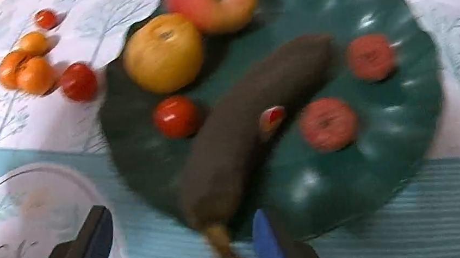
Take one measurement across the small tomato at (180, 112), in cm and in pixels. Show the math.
True span ~ 2.9 cm
Opposite edges: (163, 135), (190, 100)
Span in pixels = sqrt((190 - 163)**2 + (135 - 100)**2) = 44 px
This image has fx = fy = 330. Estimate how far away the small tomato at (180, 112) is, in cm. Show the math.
Depth = focal length * true span / span in pixels = 330 * 2.9 / 44 = 21.8 cm
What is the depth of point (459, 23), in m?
0.194
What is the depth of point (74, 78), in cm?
27.1
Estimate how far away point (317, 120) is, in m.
0.172
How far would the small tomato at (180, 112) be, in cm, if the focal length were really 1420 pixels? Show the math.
Depth = focal length * true span / span in pixels = 1420 * 2.9 / 44 = 93.6 cm
